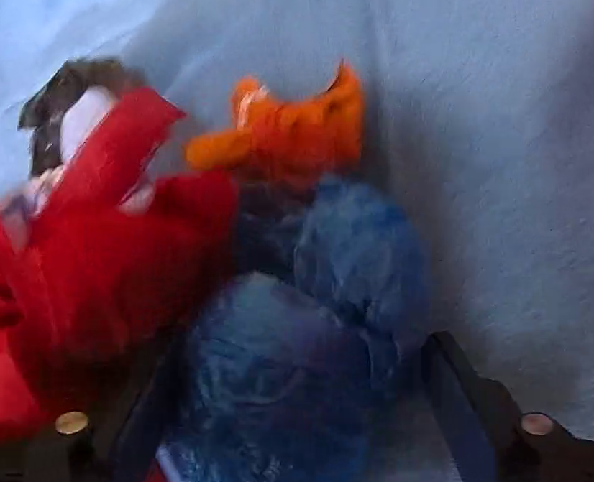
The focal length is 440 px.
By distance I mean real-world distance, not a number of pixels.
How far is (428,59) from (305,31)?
0.069m

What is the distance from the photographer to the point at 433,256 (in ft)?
0.458

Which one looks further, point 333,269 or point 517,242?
point 517,242

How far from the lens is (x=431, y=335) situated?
0.356 ft

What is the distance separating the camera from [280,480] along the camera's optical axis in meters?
0.087

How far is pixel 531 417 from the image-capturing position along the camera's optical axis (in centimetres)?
7.5

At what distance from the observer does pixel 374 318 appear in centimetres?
10.2

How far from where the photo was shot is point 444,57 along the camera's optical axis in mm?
159

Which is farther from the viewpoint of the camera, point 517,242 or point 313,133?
point 313,133

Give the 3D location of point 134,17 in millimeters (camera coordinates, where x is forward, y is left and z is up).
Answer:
(302, 131, 176)

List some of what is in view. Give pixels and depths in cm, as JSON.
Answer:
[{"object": "crumpled blue bag", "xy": [293, 358], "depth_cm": 9.4}, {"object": "orange scrap", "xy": [286, 136], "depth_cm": 15.4}, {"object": "blue blanket", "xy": [545, 85], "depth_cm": 13.7}]

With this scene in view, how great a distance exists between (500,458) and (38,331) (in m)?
0.102

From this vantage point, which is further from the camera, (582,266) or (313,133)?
(313,133)

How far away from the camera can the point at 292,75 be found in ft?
0.636

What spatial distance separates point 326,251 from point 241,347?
32 millimetres

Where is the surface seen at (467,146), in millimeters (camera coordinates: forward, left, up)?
(145, -60, 33)

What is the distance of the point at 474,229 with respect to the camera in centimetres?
13.6

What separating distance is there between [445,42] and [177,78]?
5.96 inches
